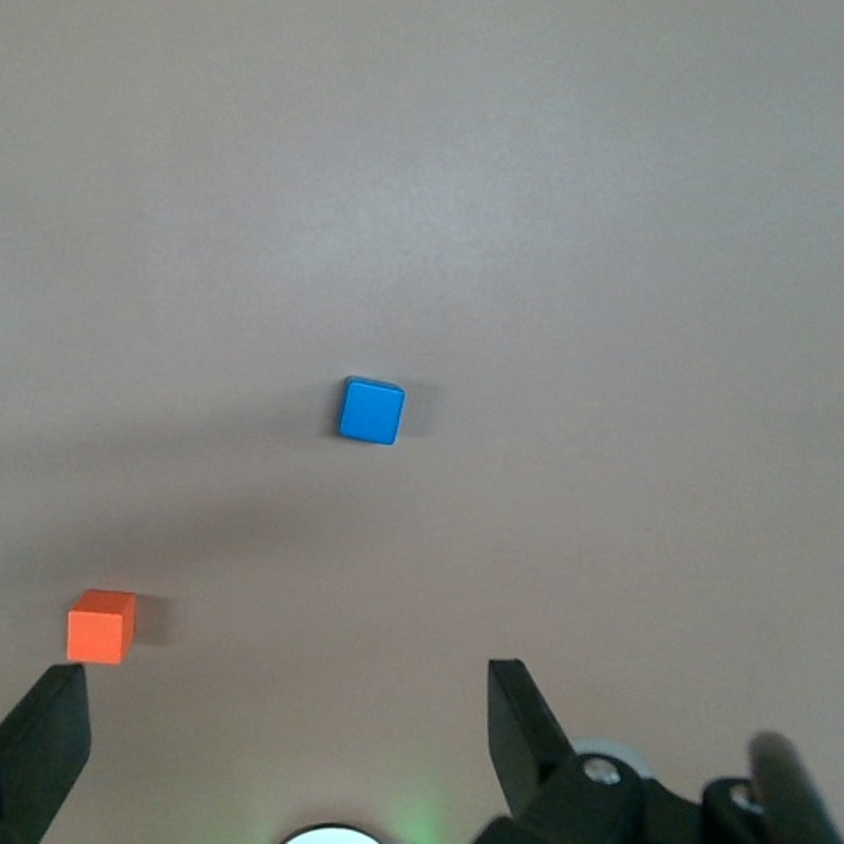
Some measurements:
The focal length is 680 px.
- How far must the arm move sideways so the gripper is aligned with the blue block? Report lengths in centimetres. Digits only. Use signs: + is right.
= +5.0
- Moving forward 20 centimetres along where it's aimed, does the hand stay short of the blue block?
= yes
